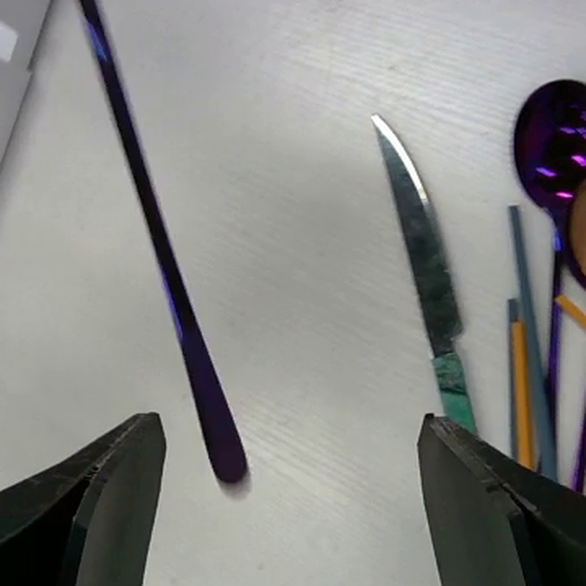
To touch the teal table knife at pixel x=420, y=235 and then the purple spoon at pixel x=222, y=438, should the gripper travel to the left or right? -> left
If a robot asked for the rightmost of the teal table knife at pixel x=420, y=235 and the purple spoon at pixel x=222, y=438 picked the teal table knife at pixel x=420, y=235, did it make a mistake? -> no
